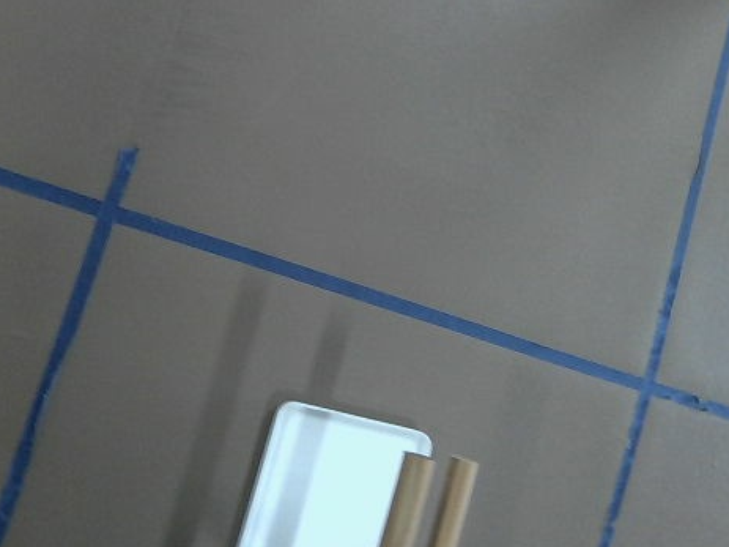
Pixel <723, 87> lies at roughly 23.0 inches from the camera.
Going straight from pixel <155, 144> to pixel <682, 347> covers 16.2 inches.
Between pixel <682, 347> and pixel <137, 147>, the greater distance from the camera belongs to pixel <682, 347>.
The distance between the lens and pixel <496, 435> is 20.1 inches.
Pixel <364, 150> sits 18.8 inches from the camera.
